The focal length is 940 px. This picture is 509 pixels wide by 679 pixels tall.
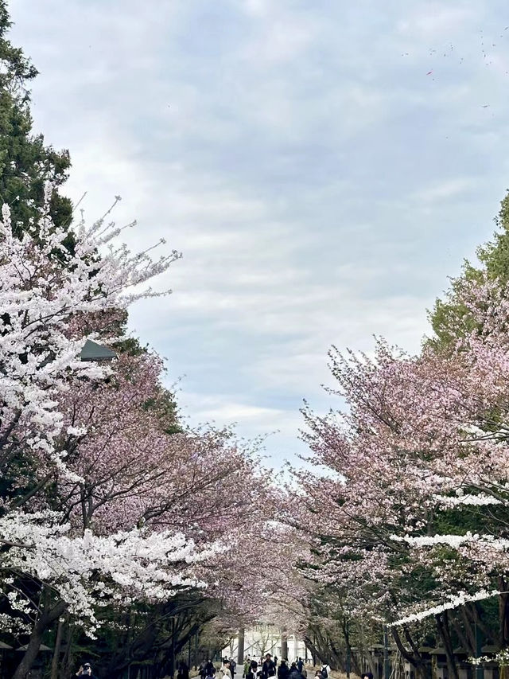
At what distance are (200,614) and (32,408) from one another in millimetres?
35052

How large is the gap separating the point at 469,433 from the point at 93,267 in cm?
705

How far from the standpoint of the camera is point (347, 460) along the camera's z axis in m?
25.0

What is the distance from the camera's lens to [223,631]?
230 ft

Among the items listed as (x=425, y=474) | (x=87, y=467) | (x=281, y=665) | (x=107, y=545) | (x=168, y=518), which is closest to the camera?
(x=107, y=545)

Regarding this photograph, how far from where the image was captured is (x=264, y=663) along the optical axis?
33.6 m

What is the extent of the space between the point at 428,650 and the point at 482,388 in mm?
27185

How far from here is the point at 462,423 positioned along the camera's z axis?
1672 cm

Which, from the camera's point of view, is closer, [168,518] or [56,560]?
[56,560]

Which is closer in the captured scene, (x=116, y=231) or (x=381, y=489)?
(x=116, y=231)

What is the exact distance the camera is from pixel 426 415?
19.0 m

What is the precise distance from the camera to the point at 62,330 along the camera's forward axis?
16922 mm

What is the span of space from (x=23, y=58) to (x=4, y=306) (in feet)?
76.1

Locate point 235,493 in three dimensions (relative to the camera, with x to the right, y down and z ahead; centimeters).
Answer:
(-53, 440, 2683)

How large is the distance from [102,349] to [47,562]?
4.20m

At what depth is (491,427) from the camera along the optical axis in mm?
19094

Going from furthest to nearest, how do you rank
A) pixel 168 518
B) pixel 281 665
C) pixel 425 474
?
pixel 281 665 > pixel 168 518 > pixel 425 474

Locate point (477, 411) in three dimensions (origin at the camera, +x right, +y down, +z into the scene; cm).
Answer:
(400, 128, 1686)

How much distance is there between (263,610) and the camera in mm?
61719

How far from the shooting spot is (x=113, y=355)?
14383 millimetres

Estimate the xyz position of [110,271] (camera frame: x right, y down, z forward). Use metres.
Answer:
(-1.95, -0.91, 12.70)

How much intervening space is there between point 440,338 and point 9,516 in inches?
1097

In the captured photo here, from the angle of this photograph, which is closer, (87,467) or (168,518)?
(87,467)
